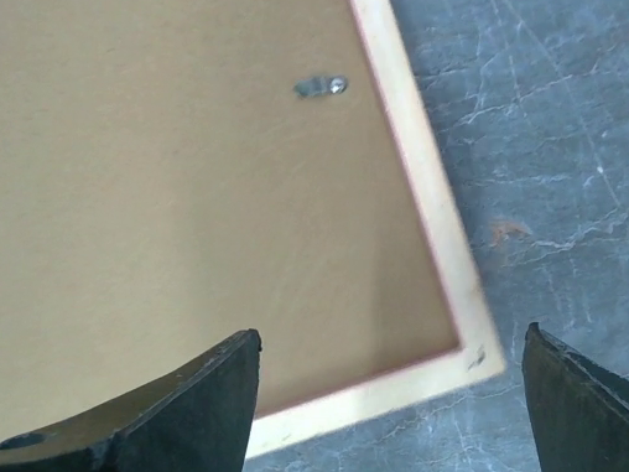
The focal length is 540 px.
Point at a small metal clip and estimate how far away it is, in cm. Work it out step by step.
Position in the image: (320, 86)
Opposite edges: (293, 89), (346, 82)
Span in pixels = sqrt((346 - 293)**2 + (89 - 82)**2) = 53 px
Physical span ~ 2.4 cm
Depth = focal length * physical span / span in pixels = 540 * 2.4 / 53 = 24.5 cm
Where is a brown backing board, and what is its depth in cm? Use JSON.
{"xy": [134, 207], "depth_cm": 23.8}
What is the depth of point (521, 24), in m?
0.25
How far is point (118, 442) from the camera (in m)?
0.07
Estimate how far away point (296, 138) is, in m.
0.24
